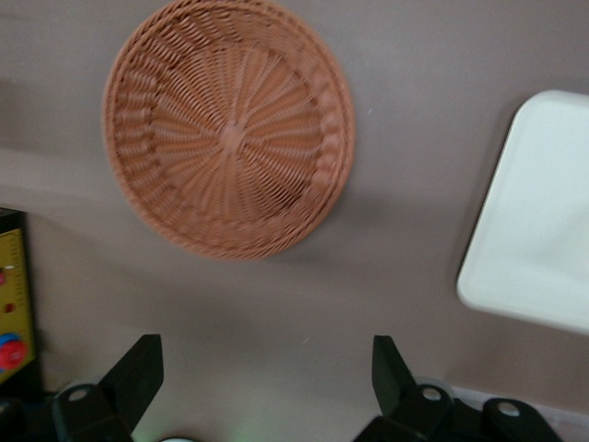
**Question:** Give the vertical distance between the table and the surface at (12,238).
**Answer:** 29 mm

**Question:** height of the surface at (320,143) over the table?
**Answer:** 17 mm

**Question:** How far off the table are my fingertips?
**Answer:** 313 mm

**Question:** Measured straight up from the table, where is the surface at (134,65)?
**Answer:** 48 mm

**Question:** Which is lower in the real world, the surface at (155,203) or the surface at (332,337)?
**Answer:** the surface at (332,337)

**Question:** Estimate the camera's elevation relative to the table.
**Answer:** 452 mm

